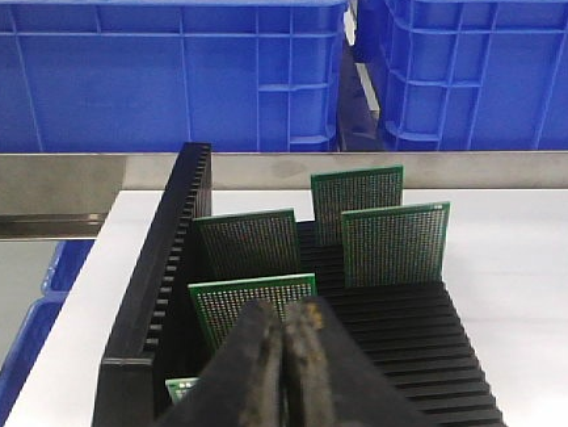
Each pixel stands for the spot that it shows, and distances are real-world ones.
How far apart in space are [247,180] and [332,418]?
1.775 feet

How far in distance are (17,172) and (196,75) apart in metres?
0.19

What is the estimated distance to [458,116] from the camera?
23.55 inches

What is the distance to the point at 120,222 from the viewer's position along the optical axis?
0.55 meters

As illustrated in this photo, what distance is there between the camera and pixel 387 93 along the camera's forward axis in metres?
0.62

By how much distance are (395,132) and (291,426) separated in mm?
526

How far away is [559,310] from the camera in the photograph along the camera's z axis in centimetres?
44.7

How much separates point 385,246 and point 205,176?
5.08 inches

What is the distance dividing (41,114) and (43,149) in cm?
3.5

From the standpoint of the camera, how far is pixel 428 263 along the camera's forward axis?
0.40 m

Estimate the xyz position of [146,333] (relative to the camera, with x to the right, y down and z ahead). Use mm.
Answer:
(-56, 49, 266)

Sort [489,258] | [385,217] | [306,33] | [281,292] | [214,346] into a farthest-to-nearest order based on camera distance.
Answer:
[306,33] > [489,258] > [385,217] > [214,346] > [281,292]

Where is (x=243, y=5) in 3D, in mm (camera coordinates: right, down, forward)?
(-33, -169, 522)

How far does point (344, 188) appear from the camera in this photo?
41.8 centimetres

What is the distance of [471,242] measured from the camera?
530 millimetres

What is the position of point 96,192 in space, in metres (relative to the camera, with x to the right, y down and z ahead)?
(-0.178, -0.020, 0.612)

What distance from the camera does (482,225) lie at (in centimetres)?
55.5

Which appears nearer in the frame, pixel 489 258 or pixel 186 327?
pixel 186 327

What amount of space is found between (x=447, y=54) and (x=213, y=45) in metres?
0.20

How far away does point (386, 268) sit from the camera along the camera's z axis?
0.40 m

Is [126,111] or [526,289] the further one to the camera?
[126,111]

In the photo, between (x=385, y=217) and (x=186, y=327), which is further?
(x=385, y=217)

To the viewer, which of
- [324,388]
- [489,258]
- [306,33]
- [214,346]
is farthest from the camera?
[306,33]
